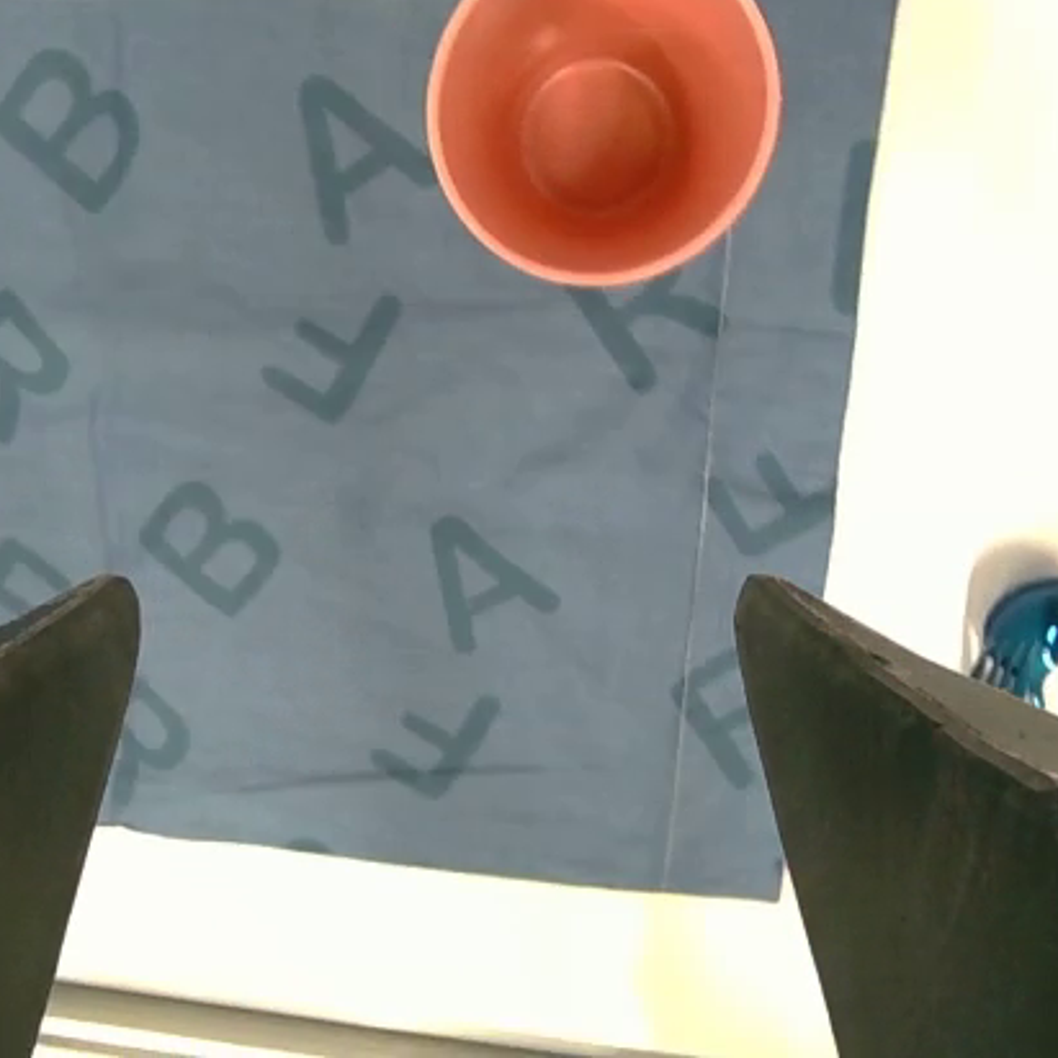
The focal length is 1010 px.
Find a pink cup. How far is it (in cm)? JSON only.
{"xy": [603, 101], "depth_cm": 36.8}
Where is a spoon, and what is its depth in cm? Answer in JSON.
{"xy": [1025, 626], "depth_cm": 37.5}
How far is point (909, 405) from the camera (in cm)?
38.2
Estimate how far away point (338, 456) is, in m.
0.411
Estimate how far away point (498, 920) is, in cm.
46.0
